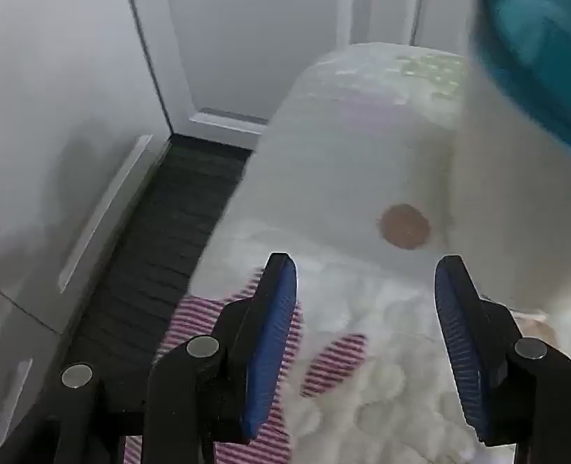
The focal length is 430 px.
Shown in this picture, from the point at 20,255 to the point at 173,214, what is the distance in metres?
0.328

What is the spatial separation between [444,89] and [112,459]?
0.878 ft

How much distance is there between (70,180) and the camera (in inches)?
24.58

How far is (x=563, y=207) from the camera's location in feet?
0.351

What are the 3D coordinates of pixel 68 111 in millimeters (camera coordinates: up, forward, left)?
(163, 569, 332)

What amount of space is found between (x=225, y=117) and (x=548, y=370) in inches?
30.89

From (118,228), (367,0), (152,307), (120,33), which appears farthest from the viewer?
(118,228)

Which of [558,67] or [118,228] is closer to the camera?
[558,67]

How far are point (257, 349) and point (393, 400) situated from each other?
101mm

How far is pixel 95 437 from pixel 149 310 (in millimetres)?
687

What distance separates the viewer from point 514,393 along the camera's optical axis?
0.069 metres

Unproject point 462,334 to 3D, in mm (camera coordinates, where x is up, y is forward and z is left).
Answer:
(-24, 89, -38)

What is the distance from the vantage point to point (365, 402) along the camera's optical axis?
16.6 cm

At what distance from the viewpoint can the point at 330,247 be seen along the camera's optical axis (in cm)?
20.5

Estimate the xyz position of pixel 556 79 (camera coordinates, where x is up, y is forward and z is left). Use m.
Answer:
(0.059, 0.139, -0.108)

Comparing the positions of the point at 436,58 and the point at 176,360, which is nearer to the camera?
the point at 176,360

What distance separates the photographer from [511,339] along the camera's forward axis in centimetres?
8.0

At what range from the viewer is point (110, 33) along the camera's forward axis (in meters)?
0.593

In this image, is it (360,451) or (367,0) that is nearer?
(360,451)

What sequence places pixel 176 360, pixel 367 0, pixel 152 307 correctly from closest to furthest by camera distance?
pixel 176 360, pixel 367 0, pixel 152 307

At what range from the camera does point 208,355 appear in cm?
8.4

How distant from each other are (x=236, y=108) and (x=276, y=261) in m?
0.687

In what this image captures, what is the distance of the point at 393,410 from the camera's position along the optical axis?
0.533ft
